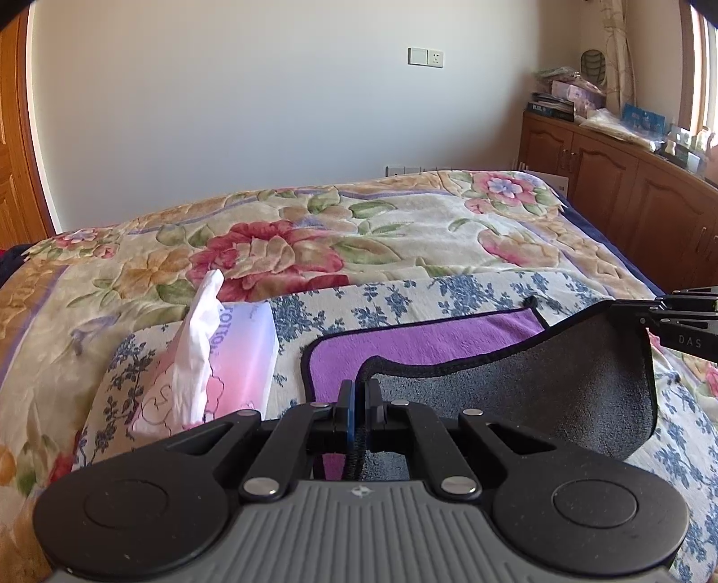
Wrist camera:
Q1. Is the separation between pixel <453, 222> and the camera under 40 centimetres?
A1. no

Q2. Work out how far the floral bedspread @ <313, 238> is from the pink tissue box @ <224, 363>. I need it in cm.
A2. 37 centimetres

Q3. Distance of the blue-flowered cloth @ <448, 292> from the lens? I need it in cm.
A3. 40 centimetres

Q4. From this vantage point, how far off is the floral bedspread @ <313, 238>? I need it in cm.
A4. 57 centimetres

